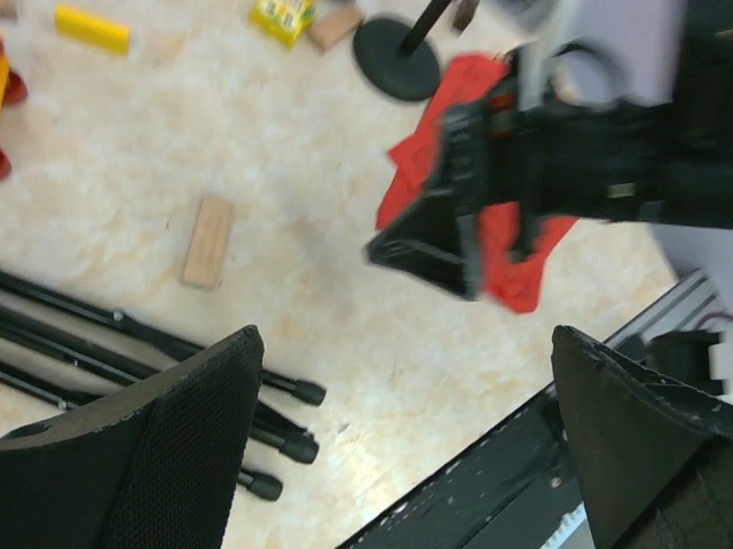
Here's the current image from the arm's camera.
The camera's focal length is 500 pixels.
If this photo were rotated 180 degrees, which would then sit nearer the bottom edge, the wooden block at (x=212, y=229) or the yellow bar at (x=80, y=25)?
the yellow bar
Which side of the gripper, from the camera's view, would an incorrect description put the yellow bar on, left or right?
right
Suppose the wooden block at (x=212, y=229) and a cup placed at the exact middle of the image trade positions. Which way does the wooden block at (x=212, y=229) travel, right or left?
right
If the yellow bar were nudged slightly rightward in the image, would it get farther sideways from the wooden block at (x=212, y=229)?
no
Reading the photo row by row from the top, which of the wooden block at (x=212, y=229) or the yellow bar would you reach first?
the yellow bar
